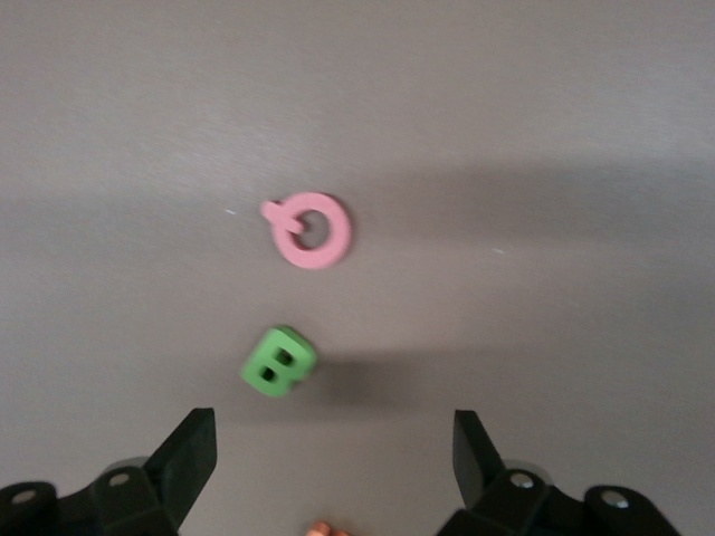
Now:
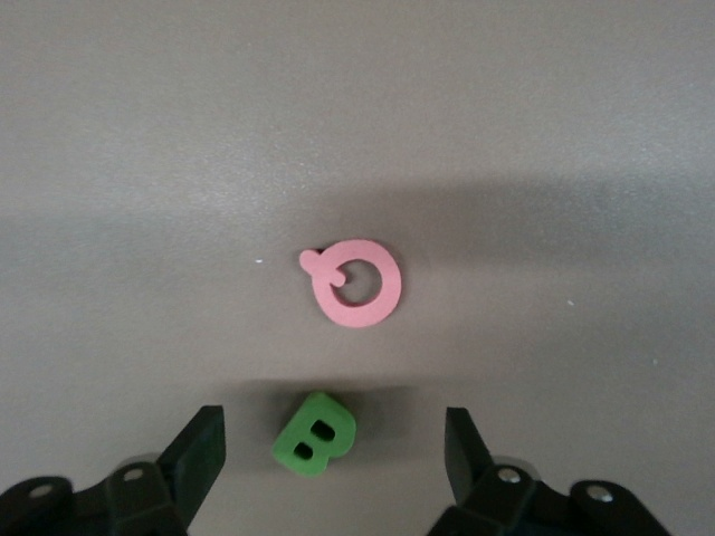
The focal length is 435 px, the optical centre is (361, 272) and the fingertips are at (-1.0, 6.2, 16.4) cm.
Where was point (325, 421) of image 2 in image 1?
[285, 349]
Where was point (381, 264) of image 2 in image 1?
[332, 215]
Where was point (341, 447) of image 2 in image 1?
[300, 371]
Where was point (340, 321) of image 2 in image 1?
[296, 262]
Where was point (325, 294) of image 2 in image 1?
[283, 239]
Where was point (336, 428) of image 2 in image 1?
[296, 355]
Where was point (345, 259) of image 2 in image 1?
[300, 209]
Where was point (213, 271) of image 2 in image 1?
[192, 220]
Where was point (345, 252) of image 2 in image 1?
[301, 203]
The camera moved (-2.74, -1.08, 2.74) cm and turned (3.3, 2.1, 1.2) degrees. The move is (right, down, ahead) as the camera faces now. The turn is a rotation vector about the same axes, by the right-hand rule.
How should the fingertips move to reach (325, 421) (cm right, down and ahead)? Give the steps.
Match in image 1: (285, 349)
Lens distortion: small
Corrected for the turn = (285, 349) rotated by (-3.3, -2.1, -1.2) degrees = (269, 378)
Shift in x = 269 - 325 = -56 px
Pixels from centre = 269 - 361 = -92 px
Depth = (focal length * move right - pixels from centre * move ahead) / shift = (435 * (-2.74) - (-92) * 2.74) / (-56) = (-1191.9 - (-252.08)) / (-56) = -939.82 / (-56) = 16.8 cm
Right of the camera = (x - centre x) * depth / focal length = (325 - 361) * 16.8 / 435 = -1.4 cm
Down from the camera = (y - centre y) * depth / focal length = (421 - 272) * 16.8 / 435 = 5.8 cm
Offset = (right, down, depth) - fingertips = (-1.4, 5.8, 16.8) - (-1.0, 6.2, 16.4) = (-0.4, -0.4, 0.4) cm
Between the fingers? yes
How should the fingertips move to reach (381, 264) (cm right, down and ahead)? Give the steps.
Match in image 1: (332, 215)
Lens distortion: small
Corrected for the turn = (332, 215) rotated by (-3.3, -2.1, -1.2) degrees = (315, 241)
Shift in x = 315 - 381 = -66 px
Pixels from centre = 315 - 361 = -46 px
Depth = (focal length * move right - pixels from centre * move ahead) / shift = (435 * (-2.74) - (-46) * 2.74) / (-66) = (-1191.9 - (-126.04)) / (-66) = -1065.86 / (-66) = 16.1 cm
Right of the camera = (x - centre x) * depth / focal length = (381 - 361) * 16.1 / 435 = 0.7 cm
Down from the camera = (y - centre y) * depth / focal length = (264 - 272) * 16.1 / 435 = -0.3 cm
Offset = (right, down, depth) - fingertips = (0.7, -0.3, 16.1) - (-1.0, 6.2, 16.4) = (1.7, -6.5, -0.3) cm
Between the fingers? no
